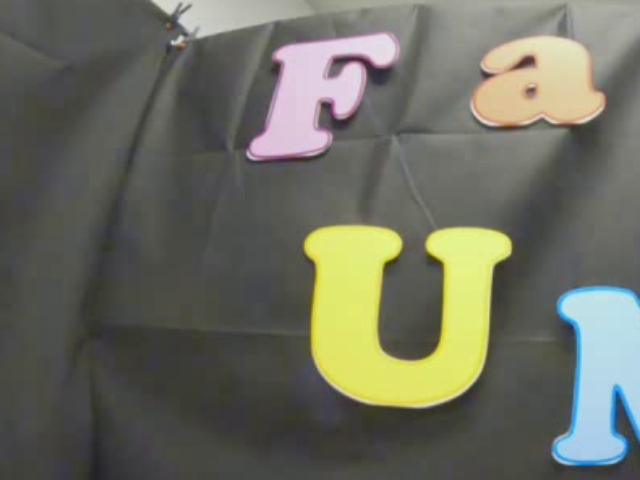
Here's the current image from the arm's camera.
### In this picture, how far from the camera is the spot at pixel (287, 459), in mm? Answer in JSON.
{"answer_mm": 809}

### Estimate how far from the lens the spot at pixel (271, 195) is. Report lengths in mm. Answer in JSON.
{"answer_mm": 1001}

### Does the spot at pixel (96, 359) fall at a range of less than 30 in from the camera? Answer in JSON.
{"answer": false}

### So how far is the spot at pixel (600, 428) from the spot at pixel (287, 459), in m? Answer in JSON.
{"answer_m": 0.520}

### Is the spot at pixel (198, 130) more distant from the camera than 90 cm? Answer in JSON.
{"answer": true}

